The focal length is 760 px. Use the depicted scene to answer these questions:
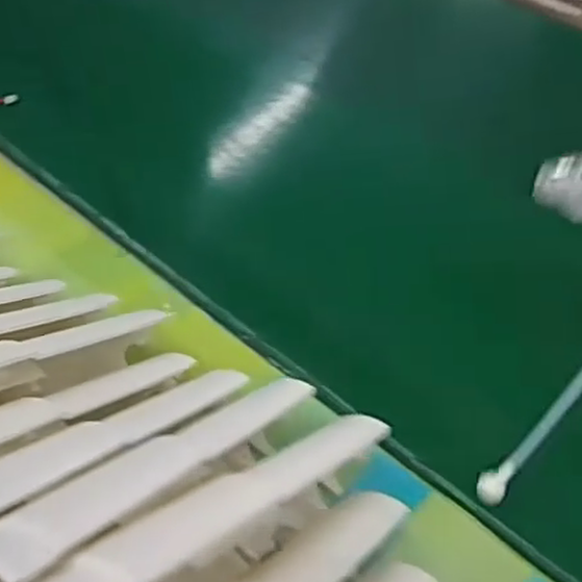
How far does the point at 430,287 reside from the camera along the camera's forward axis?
1.784ft

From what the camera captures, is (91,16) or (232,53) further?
(232,53)

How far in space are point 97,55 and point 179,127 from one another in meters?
0.14

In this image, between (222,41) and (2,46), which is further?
(222,41)

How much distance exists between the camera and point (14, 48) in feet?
2.36

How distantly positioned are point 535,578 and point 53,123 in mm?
607

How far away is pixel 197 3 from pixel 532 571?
0.73 meters

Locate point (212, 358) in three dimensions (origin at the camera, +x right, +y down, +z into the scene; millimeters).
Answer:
(-45, 39, 435)

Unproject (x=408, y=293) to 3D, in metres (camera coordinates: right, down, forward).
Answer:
(0.082, 0.001, 0.541)

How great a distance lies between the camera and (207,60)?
0.91 meters

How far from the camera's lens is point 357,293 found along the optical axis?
0.54 metres

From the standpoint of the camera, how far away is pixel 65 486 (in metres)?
0.27

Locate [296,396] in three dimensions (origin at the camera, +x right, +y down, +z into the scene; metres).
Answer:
(0.002, 0.052, 0.375)

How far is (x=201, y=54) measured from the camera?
900mm

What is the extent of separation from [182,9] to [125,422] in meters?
0.69

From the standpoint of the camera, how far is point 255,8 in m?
0.93

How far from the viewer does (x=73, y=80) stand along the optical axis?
782mm

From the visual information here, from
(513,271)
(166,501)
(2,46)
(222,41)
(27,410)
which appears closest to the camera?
(166,501)

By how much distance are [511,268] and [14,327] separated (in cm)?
34.7

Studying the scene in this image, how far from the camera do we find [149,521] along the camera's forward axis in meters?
0.26

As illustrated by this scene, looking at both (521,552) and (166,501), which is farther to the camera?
(521,552)

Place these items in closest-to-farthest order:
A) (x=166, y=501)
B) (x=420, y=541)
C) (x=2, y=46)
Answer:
(x=166, y=501) → (x=420, y=541) → (x=2, y=46)

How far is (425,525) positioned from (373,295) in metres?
0.19
